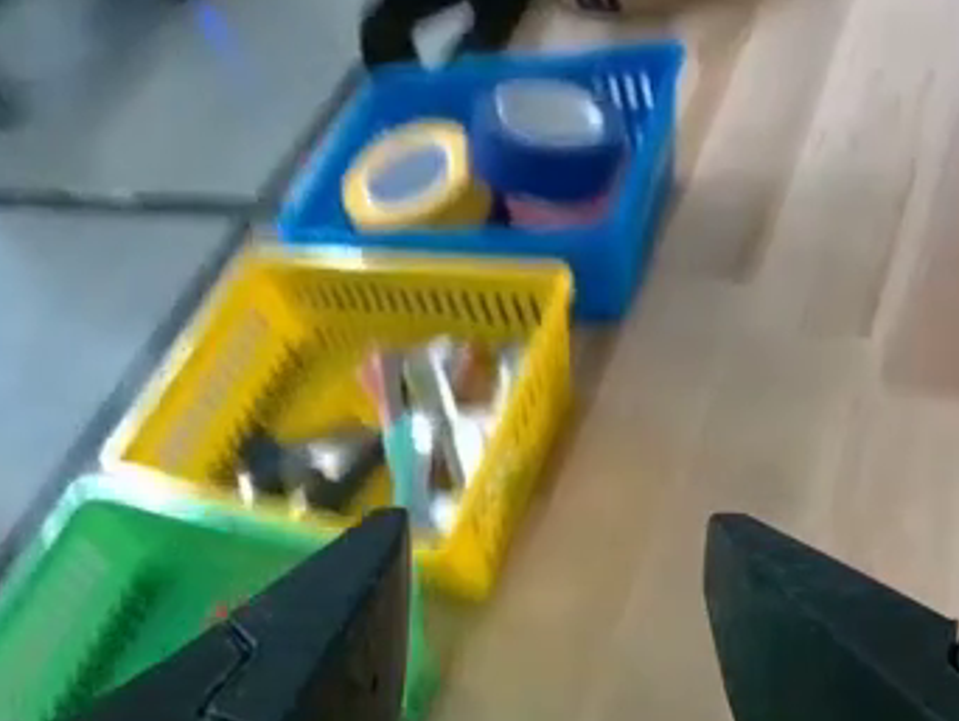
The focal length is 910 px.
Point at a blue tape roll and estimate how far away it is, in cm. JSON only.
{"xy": [545, 133], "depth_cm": 35.0}
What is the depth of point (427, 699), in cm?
29.1
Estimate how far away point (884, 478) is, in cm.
28.4
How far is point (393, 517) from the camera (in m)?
0.10
